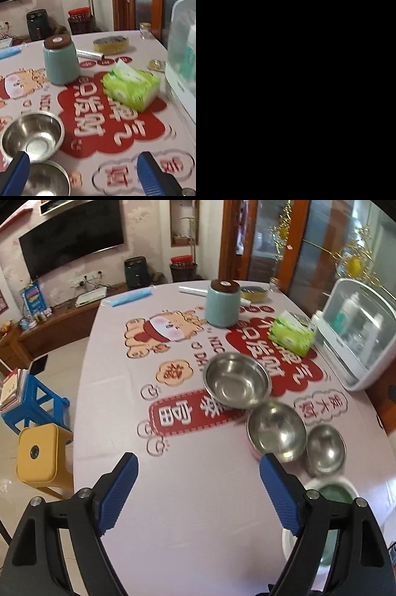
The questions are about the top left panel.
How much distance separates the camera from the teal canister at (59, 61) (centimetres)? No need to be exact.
57
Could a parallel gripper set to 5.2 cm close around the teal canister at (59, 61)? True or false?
False.
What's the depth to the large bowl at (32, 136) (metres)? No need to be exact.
0.46
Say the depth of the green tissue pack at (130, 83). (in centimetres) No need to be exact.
49
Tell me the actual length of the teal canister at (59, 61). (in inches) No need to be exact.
6
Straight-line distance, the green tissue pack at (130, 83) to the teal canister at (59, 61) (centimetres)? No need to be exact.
22
